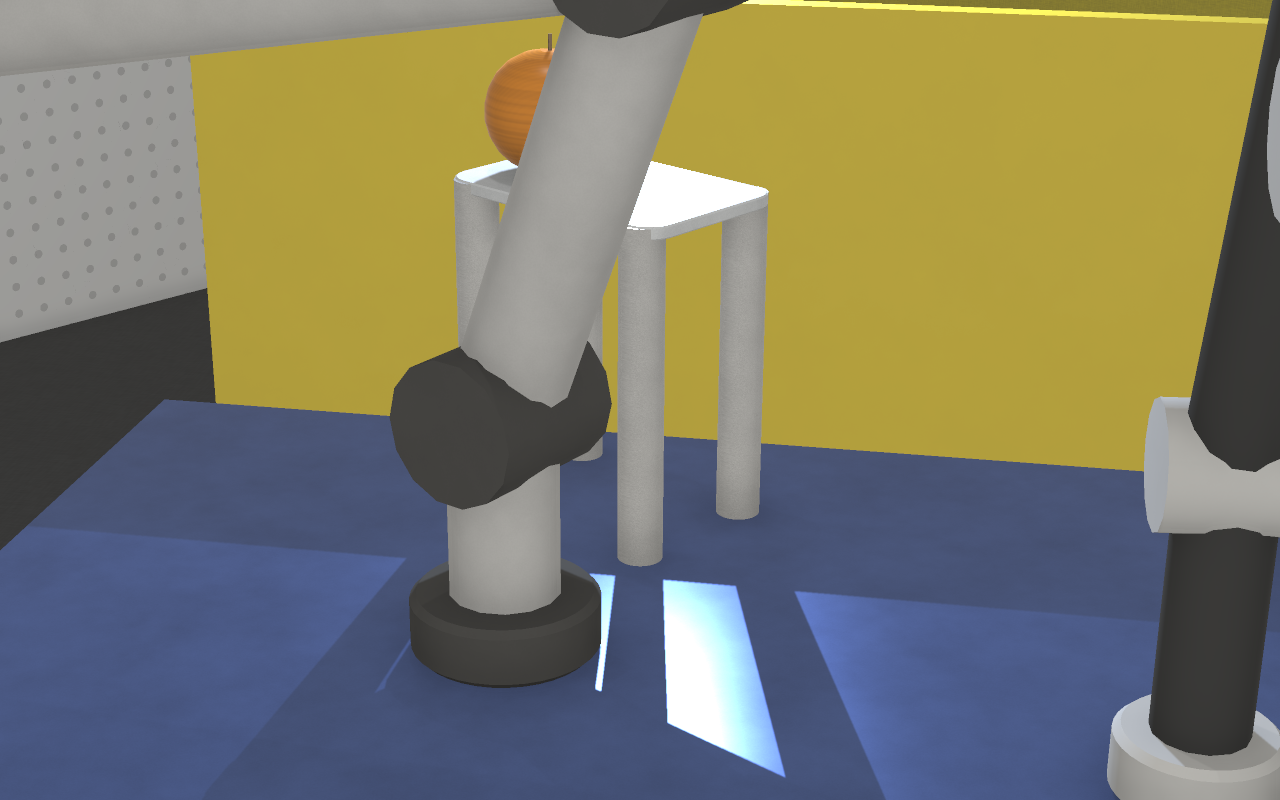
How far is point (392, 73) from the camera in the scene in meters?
1.519

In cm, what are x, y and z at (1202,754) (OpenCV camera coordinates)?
(27.0, 17.0, 98.6)

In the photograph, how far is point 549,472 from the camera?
1.102 meters

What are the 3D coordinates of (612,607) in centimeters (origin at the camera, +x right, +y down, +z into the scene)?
(-1.6, 12.1, 120.3)

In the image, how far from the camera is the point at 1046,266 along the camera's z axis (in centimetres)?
148.4

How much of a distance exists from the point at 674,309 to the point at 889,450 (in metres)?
0.195

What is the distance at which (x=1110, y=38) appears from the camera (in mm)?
1418

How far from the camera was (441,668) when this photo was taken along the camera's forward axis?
3.664 ft

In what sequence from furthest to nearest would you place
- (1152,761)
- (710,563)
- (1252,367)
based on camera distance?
(710,563) → (1152,761) → (1252,367)

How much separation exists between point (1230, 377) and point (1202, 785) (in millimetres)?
206

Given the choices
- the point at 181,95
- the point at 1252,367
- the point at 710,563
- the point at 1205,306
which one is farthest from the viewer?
the point at 181,95

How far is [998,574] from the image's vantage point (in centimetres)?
124.6

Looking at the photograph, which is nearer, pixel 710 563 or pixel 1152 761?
pixel 1152 761

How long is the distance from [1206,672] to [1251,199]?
247 mm

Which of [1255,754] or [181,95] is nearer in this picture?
[1255,754]

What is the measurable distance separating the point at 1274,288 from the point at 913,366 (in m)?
0.673

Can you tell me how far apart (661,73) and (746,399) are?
359 mm

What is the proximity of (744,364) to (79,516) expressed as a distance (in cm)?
43.6

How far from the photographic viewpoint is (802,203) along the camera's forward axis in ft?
4.918

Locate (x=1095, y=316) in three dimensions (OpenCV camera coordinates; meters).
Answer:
(0.330, -0.061, 1.490)

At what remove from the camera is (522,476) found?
42.39 inches

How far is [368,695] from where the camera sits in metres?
1.105

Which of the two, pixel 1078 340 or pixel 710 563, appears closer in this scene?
pixel 710 563
